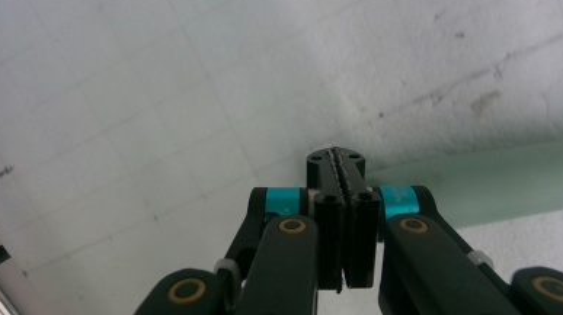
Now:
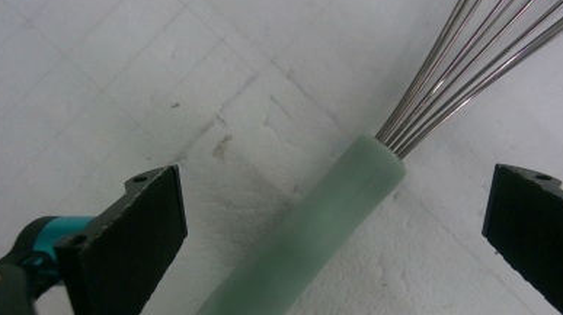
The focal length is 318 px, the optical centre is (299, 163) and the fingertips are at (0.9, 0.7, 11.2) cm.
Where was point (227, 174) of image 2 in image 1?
[475, 133]
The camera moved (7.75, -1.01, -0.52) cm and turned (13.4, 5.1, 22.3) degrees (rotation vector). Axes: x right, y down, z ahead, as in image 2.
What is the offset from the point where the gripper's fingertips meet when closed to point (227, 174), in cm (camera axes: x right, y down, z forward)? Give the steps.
Match in image 1: (475, 133)
Lens distortion: small
Without the rotation = (475, 133) rotated by (-13.4, -5.1, -22.3) degrees = (429, 150)
Parallax in x = 429 − 227 = 202 px
Pixels from centre = 429 − 299 = 130 px
Depth = (focal length × move right − pixels from centre × move ahead) ÷ parallax = (318 × 7.75 − 130 × (-0.52)) ÷ 202 = (2464.5 − (-67.6)) ÷ 202 = 2532.1 ÷ 202 = 12.5 cm
Right of the camera = (x − centre x) × depth ÷ focal length = (227 − 299) × 12.5 ÷ 318 = -2.8 cm
Down from the camera = (y − centre y) × depth ÷ focal length = (174 − 163) × 12.5 ÷ 318 = 0.4 cm
From the fingertips = (right, down, depth) − fingertips = (-2.8, 0.4, 12.5) − (0.9, 0.7, 11.2) = (-3.7, -0.3, 1.3) cm
Would closing now pinch that exact spot? maybe
